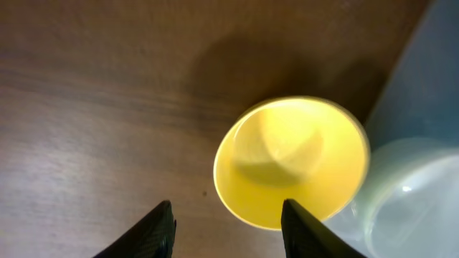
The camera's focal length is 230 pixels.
to reach the yellow bowl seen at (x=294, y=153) do the jaws go right? Yes or no?
Answer:
yes
Checking: how far is the yellow bowl from my camera right now?
Answer:
224 millimeters
